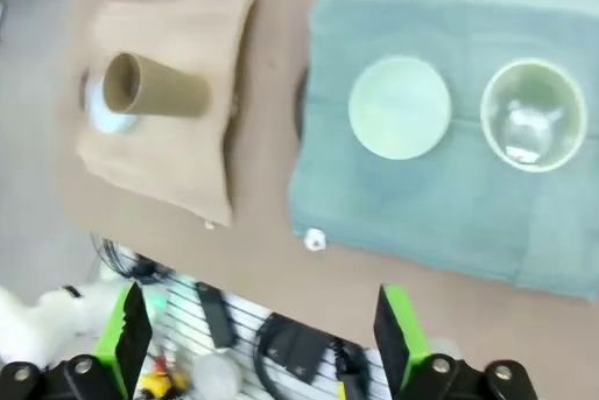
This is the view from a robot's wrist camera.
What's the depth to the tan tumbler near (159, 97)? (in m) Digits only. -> 0.560
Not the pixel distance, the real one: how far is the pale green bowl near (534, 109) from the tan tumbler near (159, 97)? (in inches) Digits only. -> 18.7
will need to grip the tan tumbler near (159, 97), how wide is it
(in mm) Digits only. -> 74
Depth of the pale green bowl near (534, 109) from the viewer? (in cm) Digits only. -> 39.5
